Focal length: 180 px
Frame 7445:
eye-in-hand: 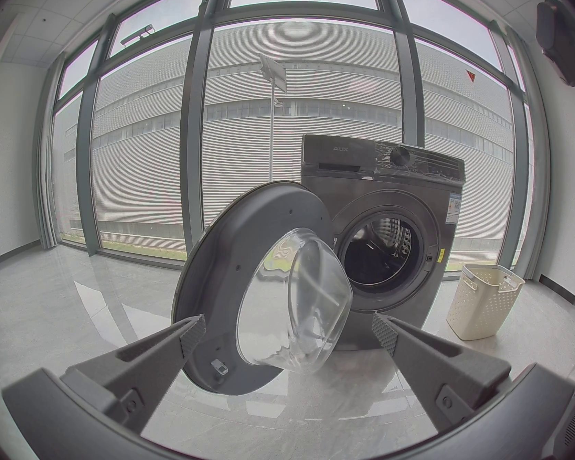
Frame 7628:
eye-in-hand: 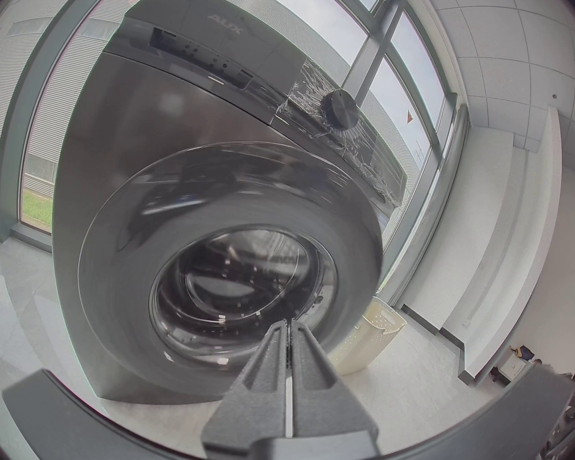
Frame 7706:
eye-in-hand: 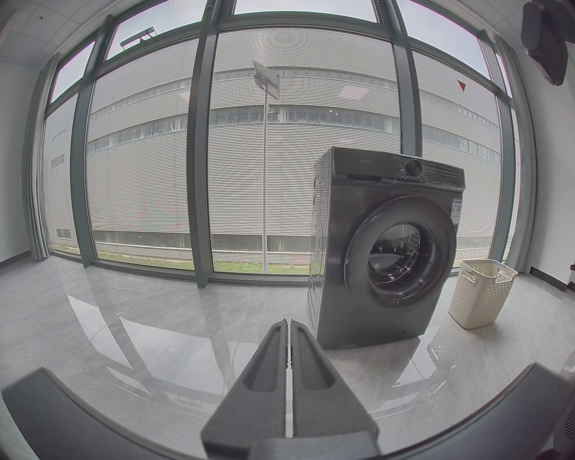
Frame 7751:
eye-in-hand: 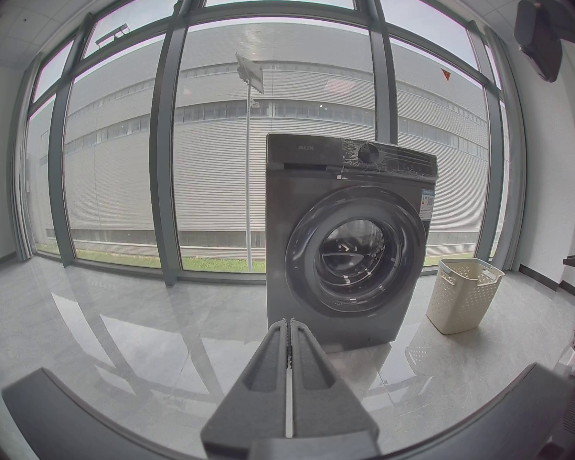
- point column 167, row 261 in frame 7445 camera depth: 1322 mm
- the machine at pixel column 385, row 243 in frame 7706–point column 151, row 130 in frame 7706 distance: 1693 mm
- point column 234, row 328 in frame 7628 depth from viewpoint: 365 mm
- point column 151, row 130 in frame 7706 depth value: 1055 mm
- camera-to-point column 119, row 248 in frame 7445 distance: 1399 mm
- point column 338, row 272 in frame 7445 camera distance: 373 mm
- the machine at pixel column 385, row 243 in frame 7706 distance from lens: 636 mm
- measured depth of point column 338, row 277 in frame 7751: 628 mm
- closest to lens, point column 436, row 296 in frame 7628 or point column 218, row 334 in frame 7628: point column 218, row 334 in frame 7628
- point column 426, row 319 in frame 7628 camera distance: 1749 mm
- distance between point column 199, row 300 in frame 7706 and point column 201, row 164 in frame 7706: 890 mm
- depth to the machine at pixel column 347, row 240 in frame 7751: 612 mm
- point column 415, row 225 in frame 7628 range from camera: 1813 mm
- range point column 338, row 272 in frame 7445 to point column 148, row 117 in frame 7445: 1712 mm
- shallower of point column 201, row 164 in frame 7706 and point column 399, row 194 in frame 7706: point column 399, row 194 in frame 7706
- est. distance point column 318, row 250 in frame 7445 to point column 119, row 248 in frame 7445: 2076 mm
